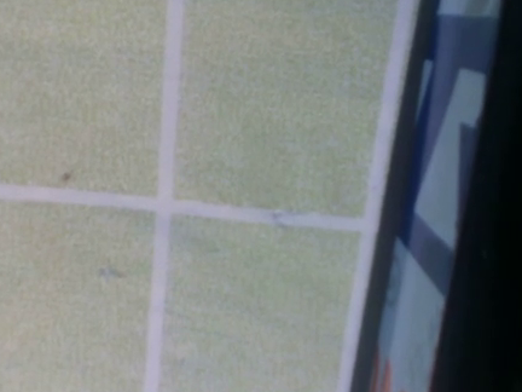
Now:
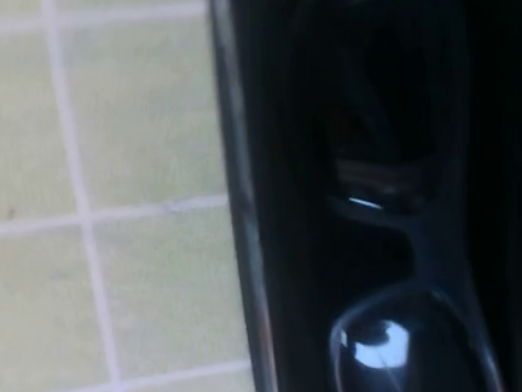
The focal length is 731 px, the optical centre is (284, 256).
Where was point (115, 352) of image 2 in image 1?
[157, 386]
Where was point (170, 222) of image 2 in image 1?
[274, 237]
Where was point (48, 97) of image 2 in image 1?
[155, 31]
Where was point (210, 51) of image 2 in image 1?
[395, 18]
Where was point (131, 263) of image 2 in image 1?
[208, 278]
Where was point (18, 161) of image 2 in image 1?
[93, 109]
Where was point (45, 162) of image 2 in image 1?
[128, 119]
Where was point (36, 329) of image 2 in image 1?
[63, 334]
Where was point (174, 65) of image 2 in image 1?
[339, 27]
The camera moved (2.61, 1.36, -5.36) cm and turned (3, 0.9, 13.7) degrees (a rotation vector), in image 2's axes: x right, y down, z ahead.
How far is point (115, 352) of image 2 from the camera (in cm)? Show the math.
Same point in image 1: (157, 386)
Lens distortion: small
Without the rotation = (157, 386) rotated by (-3, -0.9, -13.7) degrees = (183, 454)
Disparity in y = 454 - 352 = 102 px
Pixels from centre = 454 - 256 = 198 px
Depth = (focal length * move down - pixels from centre * move ahead) / disparity = (731 * 1.36 - 198 * (-5.36)) / 102 = (994.16 - (-1061.28)) / 102 = 2055.44 / 102 = 20.2 cm
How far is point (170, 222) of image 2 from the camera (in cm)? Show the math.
Same point in image 1: (274, 237)
Lens distortion: small
Without the rotation = (274, 237) rotated by (-3, -0.9, -13.7) degrees = (263, 279)
Disparity in x = 263 - 170 = 93 px
Pixels from centre = 263 - 284 = -21 px
Depth = (focal length * move right - pixels from centre * move ahead) / disparity = (731 * 2.61 - (-21) * (-5.36)) / 93 = (1907.91 - 112.56) / 93 = 1795.35 / 93 = 19.3 cm
